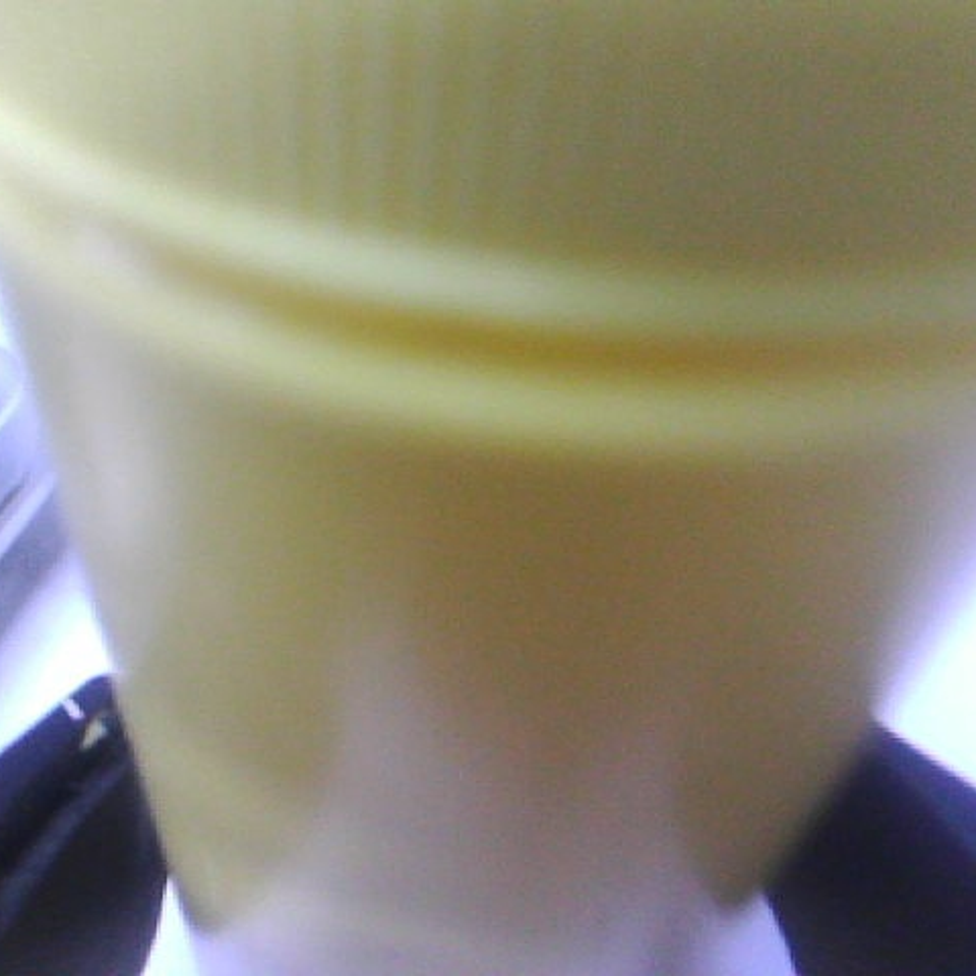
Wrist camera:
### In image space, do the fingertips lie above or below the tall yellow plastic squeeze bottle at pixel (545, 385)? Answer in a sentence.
In the picture, the fingertips are below the tall yellow plastic squeeze bottle at pixel (545, 385).

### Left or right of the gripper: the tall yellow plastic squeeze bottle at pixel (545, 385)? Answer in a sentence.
Relative to the gripper, the tall yellow plastic squeeze bottle at pixel (545, 385) is on the right.

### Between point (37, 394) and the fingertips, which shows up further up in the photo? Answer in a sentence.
Point (37, 394) is further up in the photo.

